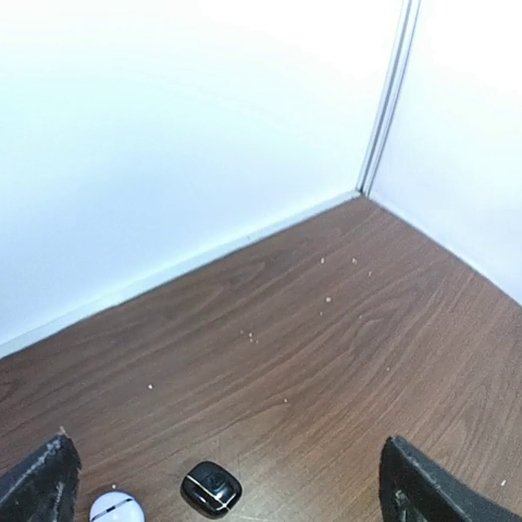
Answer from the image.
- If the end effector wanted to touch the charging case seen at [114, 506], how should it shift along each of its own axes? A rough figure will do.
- Left: 0.10 metres, down: 0.22 metres, forward: 0.10 metres
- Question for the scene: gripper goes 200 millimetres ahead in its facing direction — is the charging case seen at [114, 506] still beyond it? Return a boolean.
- False
